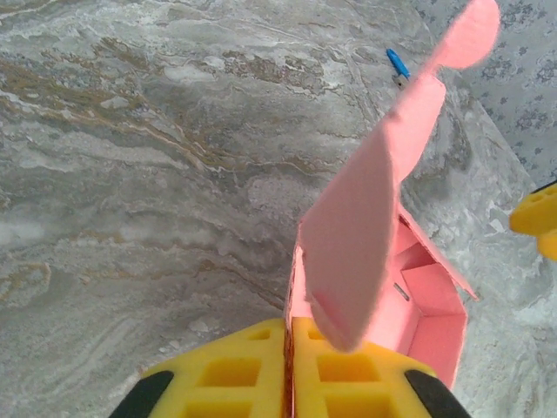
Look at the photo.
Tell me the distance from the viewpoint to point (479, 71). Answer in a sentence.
Point (479, 71) has a depth from the camera of 619 mm.
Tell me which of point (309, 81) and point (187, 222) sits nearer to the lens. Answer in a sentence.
Of point (309, 81) and point (187, 222), the one in front from the camera's view is point (187, 222).
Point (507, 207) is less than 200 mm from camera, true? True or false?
false
